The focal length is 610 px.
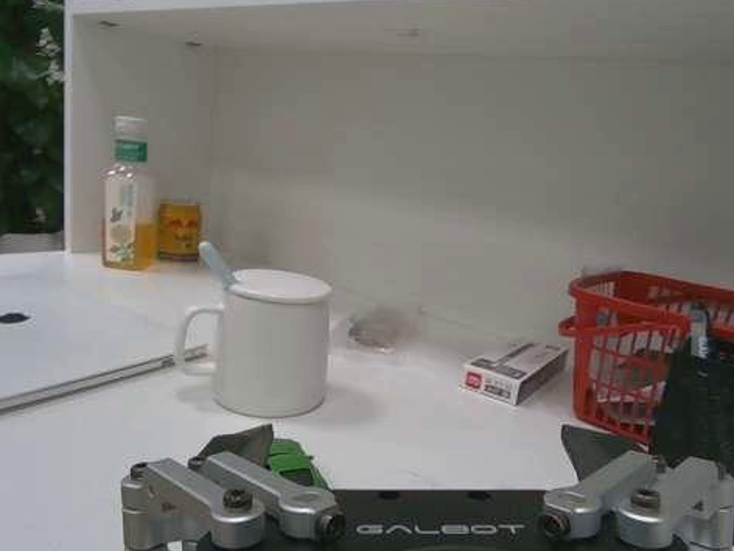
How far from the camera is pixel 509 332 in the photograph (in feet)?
2.40

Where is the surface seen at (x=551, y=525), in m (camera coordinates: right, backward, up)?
(0.038, -0.121, -0.051)

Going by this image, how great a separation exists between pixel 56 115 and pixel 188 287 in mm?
1782

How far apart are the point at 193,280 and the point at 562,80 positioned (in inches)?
20.91

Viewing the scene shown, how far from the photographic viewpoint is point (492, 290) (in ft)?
2.44

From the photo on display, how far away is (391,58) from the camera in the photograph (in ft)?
2.65

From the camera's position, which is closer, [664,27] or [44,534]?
[44,534]

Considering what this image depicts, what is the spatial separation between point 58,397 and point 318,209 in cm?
52.2

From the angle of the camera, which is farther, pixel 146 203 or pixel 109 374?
pixel 146 203

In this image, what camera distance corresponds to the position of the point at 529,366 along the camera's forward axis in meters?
0.58

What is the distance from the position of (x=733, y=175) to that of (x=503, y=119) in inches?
10.04

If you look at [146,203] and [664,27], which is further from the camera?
[146,203]

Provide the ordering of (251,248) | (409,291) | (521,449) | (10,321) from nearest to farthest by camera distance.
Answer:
(521,449) → (10,321) → (409,291) → (251,248)

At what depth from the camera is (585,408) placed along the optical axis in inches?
20.27

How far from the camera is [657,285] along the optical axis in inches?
23.97

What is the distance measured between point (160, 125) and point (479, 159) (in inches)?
20.66

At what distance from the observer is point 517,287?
2.371ft

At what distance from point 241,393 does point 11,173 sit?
2219 millimetres

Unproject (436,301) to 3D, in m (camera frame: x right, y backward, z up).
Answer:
(0.091, -0.796, -0.034)

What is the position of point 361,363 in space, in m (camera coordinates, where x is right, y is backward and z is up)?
(-0.005, -0.602, -0.087)

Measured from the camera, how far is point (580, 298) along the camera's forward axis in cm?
49.8

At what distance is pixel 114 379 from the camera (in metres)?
0.49

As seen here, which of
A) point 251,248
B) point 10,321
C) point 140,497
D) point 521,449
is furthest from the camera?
point 251,248
